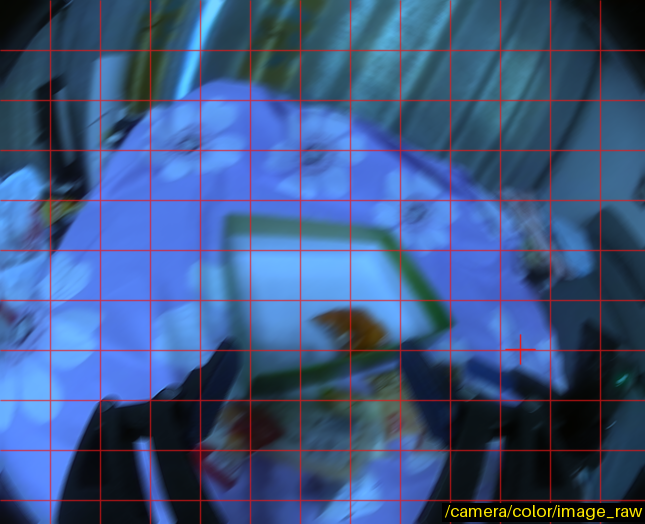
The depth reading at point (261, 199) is 46 cm.
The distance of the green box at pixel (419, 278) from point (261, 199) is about 32 cm.
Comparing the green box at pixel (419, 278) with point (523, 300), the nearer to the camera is the green box at pixel (419, 278).
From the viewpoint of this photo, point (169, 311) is 23 cm away.
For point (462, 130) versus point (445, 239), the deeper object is point (462, 130).
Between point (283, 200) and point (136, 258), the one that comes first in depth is point (136, 258).
